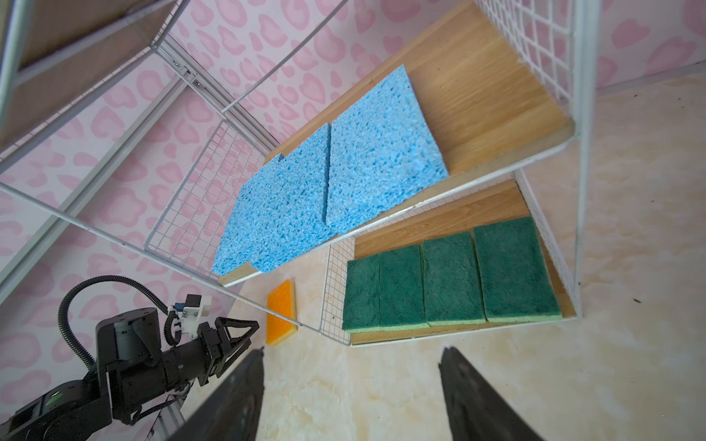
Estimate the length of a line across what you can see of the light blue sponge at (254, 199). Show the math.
Actual size ≈ 12.4 cm
Edge pixels: (229, 271), (269, 161)
Apparent size = sqrt((269 - 229)^2 + (271 - 161)^2) = 117 px
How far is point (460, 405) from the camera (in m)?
0.077
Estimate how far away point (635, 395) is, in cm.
21.7
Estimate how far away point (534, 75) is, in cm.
12.9
